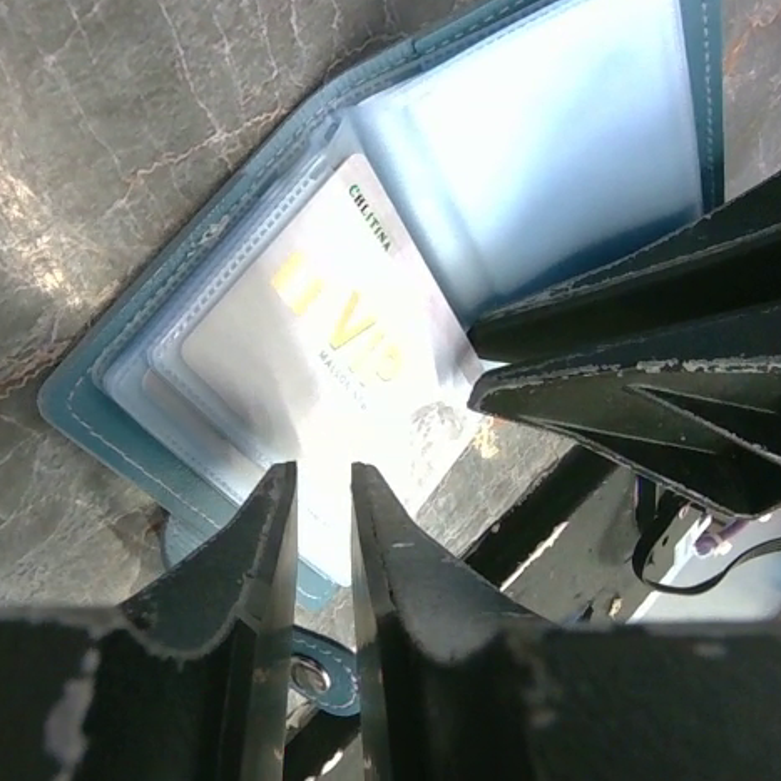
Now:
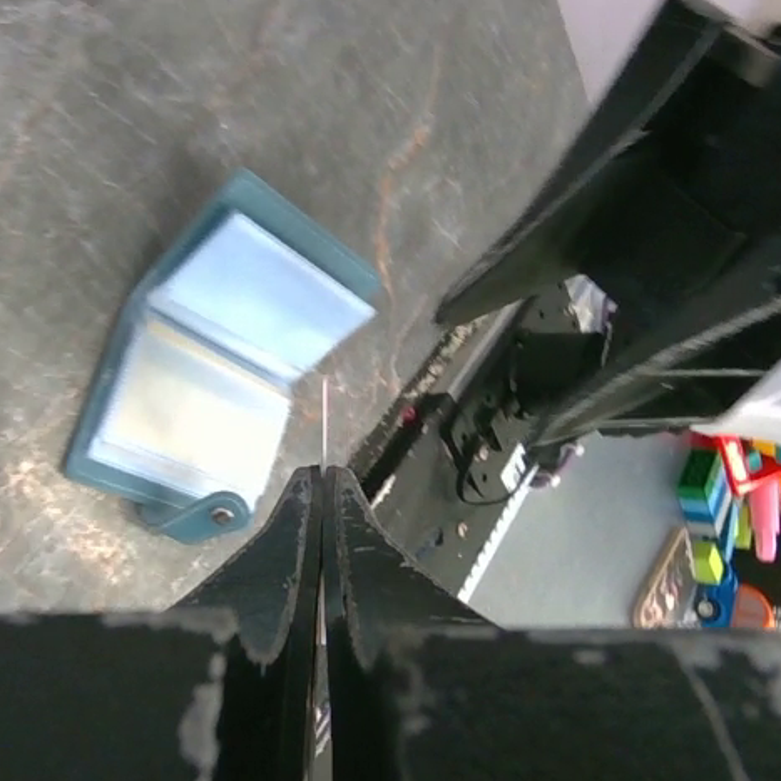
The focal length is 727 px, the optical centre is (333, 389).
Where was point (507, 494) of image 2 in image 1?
[674, 561]
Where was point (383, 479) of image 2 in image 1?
[553, 525]
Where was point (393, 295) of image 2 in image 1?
hidden
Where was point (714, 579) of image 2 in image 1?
out of view
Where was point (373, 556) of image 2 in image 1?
on the gripper
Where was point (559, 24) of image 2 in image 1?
out of view
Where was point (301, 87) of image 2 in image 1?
out of view
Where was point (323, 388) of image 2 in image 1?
hidden
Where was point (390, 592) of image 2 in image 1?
on the gripper
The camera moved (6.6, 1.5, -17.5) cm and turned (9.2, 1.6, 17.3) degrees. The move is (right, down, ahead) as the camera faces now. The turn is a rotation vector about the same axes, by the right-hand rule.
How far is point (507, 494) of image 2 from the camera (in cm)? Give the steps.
Same point in image 1: (674, 561)
Lens distortion: small
With the camera's turn undone = (674, 561) rotated by (-9.2, -1.6, -17.3) degrees = (717, 573)
Parallax in x = 717 - 507 = 210 px
Pixels from centre = 717 - 333 = 384 px
Depth = (focal length · move right - pixels from centre · move ahead) / parallax = (727 · 6.6 - 384 · (-17.5)) / 210 = (4798.2 - (-6720)) / 210 = 11518.2 / 210 = 54.8 cm
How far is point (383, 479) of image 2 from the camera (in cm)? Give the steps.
Same point in image 1: (553, 525)
Lens distortion: small
With the camera's turn undone = (553, 525) rotated by (-9.2, -1.6, -17.3) degrees = (588, 575)
Parallax in x = 588 - 383 = 205 px
Pixels from centre = 588 - 333 = 255 px
Depth = (focal length · move right - pixels from centre · move ahead) / parallax = (727 · 6.6 - 255 · (-17.5)) / 205 = (4798.2 - (-4462.5)) / 205 = 9260.7 / 205 = 45.2 cm
